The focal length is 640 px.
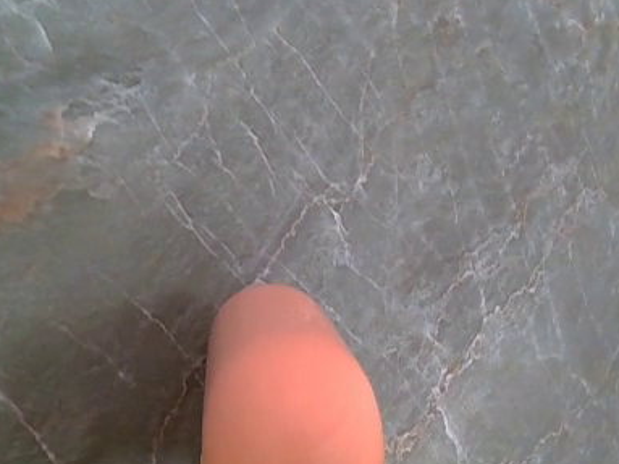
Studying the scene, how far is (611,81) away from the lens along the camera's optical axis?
27.0 cm

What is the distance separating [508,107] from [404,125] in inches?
2.19

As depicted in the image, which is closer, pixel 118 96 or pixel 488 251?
pixel 118 96

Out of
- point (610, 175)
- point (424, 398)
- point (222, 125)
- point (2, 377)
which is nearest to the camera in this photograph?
point (2, 377)

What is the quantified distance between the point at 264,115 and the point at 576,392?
0.157 m

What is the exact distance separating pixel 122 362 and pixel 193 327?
0.051 ft

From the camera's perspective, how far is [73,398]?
0.101 meters

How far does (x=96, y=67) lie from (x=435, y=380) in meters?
0.113

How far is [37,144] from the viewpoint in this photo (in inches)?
4.01

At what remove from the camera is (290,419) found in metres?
0.065

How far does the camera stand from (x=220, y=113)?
12.8 cm

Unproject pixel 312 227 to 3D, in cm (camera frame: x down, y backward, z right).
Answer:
(-0.1, -14.2, 0.1)

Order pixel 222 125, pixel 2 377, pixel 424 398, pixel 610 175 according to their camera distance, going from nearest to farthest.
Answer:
pixel 2 377, pixel 222 125, pixel 424 398, pixel 610 175

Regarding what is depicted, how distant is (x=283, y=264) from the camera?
135 mm

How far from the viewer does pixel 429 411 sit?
165mm

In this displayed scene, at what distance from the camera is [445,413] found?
6.68 inches

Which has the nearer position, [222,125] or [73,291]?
[73,291]

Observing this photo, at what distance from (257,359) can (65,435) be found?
0.047 m

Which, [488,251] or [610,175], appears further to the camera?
[610,175]

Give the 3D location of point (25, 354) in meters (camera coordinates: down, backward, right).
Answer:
(0.019, -0.096, -0.044)

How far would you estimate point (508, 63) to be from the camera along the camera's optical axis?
211 millimetres

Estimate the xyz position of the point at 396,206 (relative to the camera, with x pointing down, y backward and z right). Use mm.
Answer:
(-6, -164, 22)

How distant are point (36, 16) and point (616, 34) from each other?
0.251 metres
